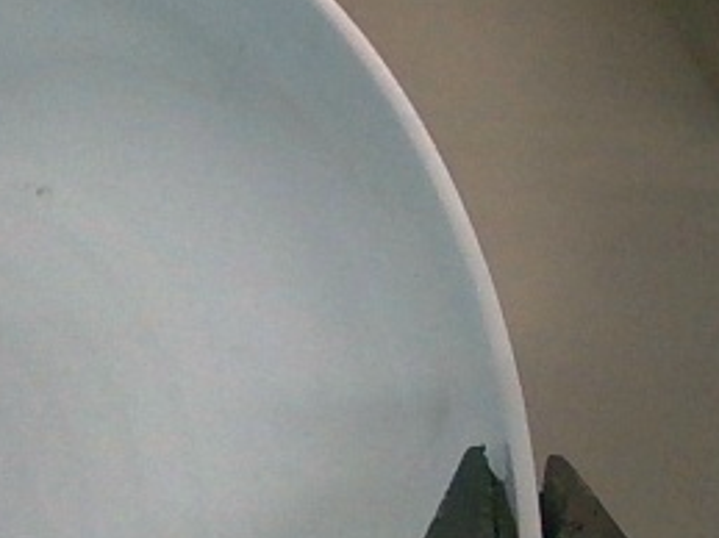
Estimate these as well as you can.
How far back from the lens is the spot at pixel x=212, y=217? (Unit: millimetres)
130 millimetres.
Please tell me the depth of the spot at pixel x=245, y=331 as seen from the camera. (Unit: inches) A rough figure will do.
5 inches from the camera.
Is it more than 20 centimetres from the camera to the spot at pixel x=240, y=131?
no
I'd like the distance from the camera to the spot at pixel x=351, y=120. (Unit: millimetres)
It's about 114 millimetres away.
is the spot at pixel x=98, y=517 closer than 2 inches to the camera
no
